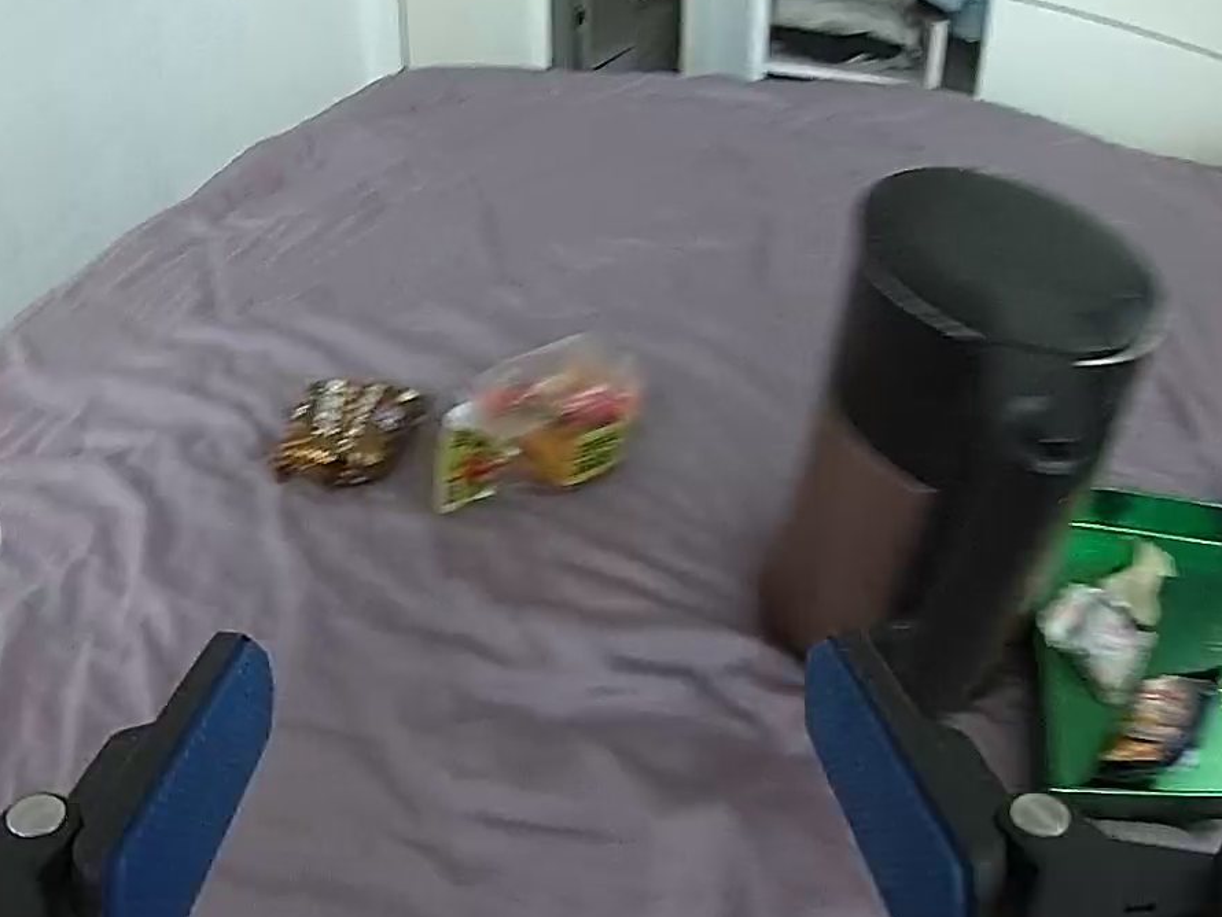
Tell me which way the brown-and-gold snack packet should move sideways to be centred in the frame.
right
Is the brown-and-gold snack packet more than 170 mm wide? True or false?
false
